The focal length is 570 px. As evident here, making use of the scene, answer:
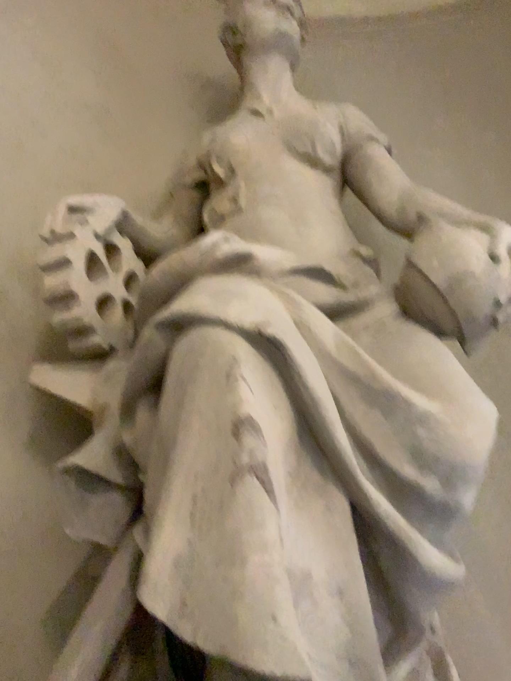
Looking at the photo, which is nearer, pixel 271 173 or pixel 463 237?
pixel 463 237

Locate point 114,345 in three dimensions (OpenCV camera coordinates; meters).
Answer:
(-0.47, 0.02, 1.87)

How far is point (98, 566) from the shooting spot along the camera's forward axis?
7.01 ft

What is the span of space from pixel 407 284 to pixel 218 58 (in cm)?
223

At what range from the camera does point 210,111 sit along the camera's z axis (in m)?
3.07

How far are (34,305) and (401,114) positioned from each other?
218cm

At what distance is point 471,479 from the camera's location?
133cm

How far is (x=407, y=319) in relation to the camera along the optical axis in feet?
5.42

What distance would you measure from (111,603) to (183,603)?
0.57 meters

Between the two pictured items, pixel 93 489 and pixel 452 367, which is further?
pixel 93 489

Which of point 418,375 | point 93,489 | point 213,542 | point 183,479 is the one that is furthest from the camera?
point 93,489

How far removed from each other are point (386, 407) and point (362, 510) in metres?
0.25

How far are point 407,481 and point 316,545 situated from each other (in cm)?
30

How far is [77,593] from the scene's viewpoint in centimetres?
208

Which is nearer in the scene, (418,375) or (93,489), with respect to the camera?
(418,375)

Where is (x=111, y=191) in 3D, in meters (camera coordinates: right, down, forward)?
(-0.67, -0.69, 2.65)

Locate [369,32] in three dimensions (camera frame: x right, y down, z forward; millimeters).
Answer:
(672, -1819, 3381)

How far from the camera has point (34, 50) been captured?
262 cm

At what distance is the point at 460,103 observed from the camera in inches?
120

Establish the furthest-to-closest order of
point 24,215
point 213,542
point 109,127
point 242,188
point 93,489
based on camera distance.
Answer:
point 109,127, point 24,215, point 242,188, point 93,489, point 213,542

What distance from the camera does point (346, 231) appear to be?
2.15 m

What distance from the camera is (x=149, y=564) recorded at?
99 cm

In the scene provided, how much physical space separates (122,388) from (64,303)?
50 cm
